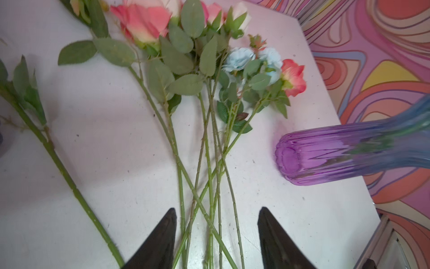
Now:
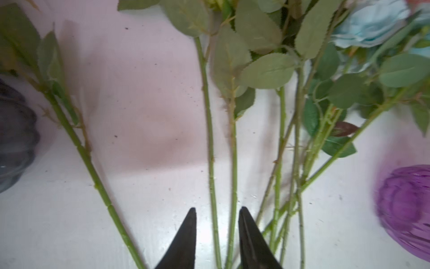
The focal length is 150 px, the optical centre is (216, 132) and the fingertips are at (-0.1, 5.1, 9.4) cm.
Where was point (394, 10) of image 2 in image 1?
[247, 53]
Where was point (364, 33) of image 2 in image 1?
[236, 63]
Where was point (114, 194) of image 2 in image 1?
[78, 181]
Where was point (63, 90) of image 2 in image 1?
[37, 97]
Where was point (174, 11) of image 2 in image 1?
[108, 54]
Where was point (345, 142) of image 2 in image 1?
[245, 123]
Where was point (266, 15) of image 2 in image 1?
[182, 54]
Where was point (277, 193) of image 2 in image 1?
[208, 161]
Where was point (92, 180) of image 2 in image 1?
[57, 168]
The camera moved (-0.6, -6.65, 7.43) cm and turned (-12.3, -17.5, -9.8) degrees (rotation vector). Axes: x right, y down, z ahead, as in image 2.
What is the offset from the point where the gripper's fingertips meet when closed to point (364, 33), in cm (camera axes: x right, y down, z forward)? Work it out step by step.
Match in image 1: (236, 63)
Lens distortion: small
With the camera's turn undone = (236, 63) rotated by (12.3, 17.5, 9.8) degrees = (312, 18)
Disparity in x = 312 - 364 = -52 px
Pixels from centre = 312 - 216 = 96 px
Depth = (focal length * move right - pixels from centre * move ahead) / disparity = (150 * (-0.6) - 96 * 7.43) / (-52) = (-90 - 713.28) / (-52) = -803.28 / (-52) = 15.4 cm
Right of the camera ≈ 15.2 cm
Down from the camera ≈ -9.5 cm
Offset = (right, down, depth) - fingertips = (15.2, -9.5, 15.4) - (-0.1, 5.1, 9.4) = (15.3, -14.6, 6.0) cm
Is that point where the fingertips would close? no
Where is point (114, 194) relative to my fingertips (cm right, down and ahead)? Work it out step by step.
Match in image 1: (78, 181)
Lens distortion: small
With the camera's turn undone = (78, 181) rotated by (12.3, 17.5, 9.8) degrees = (146, 126)
Disparity in y = 126 - 194 = -68 px
Pixels from centre = 126 - 132 = -6 px
Depth = (focal length * move down - pixels from centre * move ahead) / disparity = (150 * (-6.65) - (-6) * 7.43) / (-68) = (-997.5 - (-44.58)) / (-68) = -952.92 / (-68) = 14.0 cm
Right of the camera ≈ -9.6 cm
Down from the camera ≈ 5.4 cm
Offset = (right, down, depth) - fingertips = (-9.6, 5.4, 14.0) - (-0.1, 5.1, 9.4) = (-9.5, 0.3, 4.6) cm
Is that point where the fingertips would close? no
